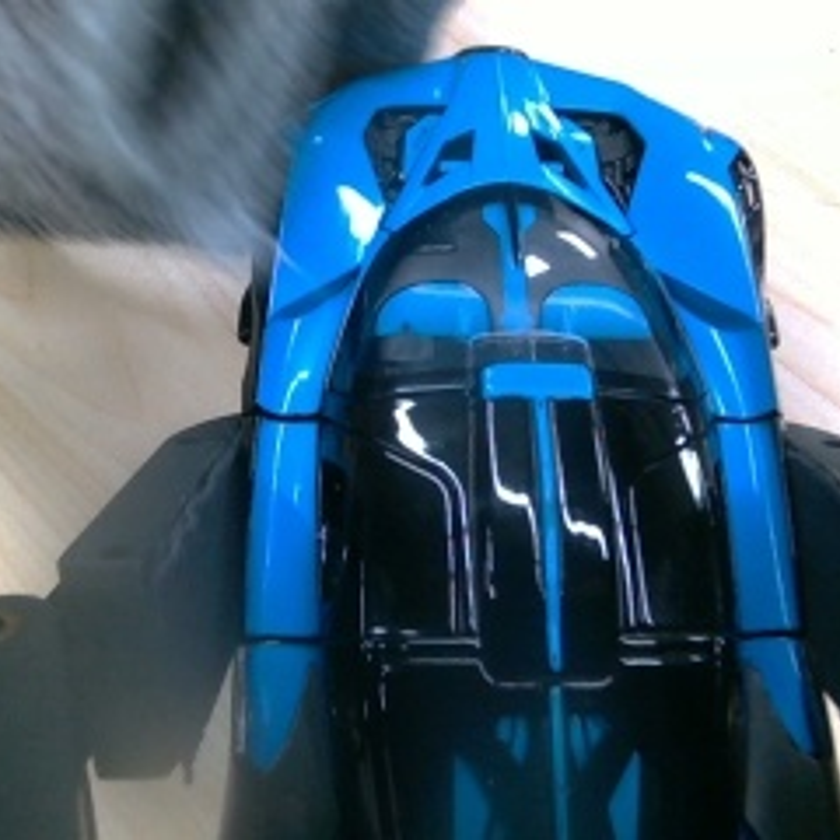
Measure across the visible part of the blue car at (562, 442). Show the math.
Actual size ≈ 5.5 cm
Edge pixels: (253, 442), (778, 442)
Apparent size = 778 − 253 = 525 px
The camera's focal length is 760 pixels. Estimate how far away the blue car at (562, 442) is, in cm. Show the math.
Depth = focal length × actual size ÷ apparent size = 760 × 5.5 ÷ 525 = 8.0 cm
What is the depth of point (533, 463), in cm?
7.7
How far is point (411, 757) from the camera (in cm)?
7.3
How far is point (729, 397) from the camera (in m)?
0.081
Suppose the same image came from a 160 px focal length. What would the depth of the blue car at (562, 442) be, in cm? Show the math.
Depth = focal length × actual size ÷ apparent size = 160 × 5.5 ÷ 525 = 1.7 cm
